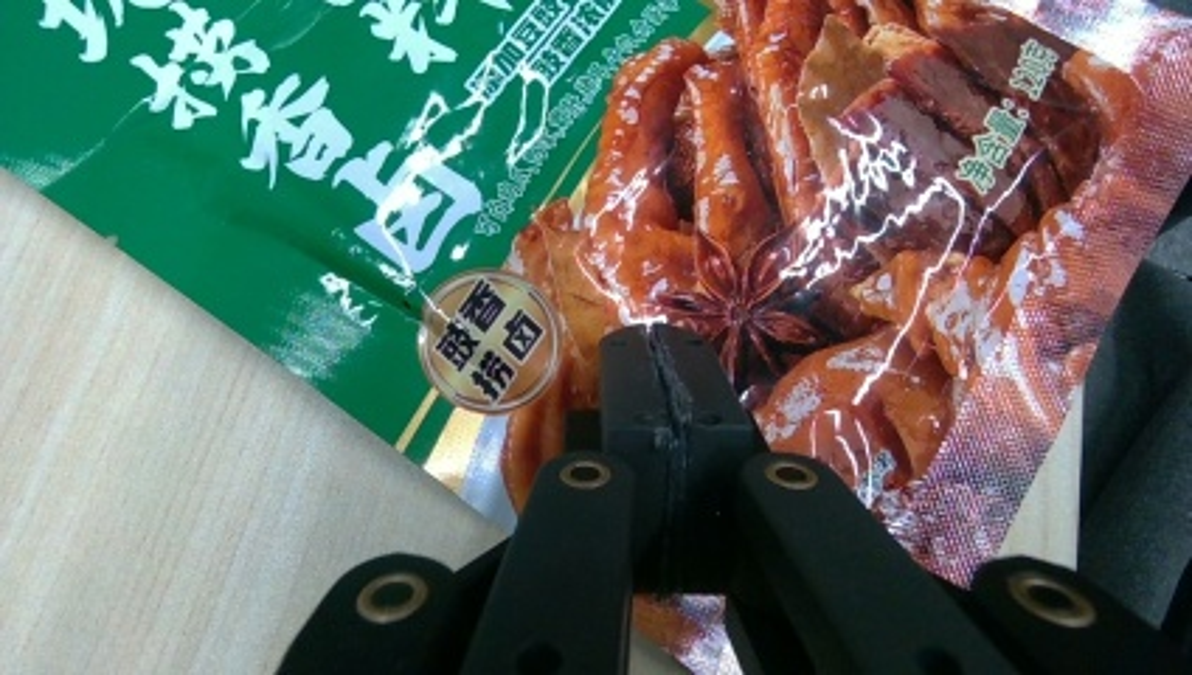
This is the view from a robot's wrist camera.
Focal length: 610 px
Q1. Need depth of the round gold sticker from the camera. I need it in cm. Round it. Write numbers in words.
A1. Eleven centimetres

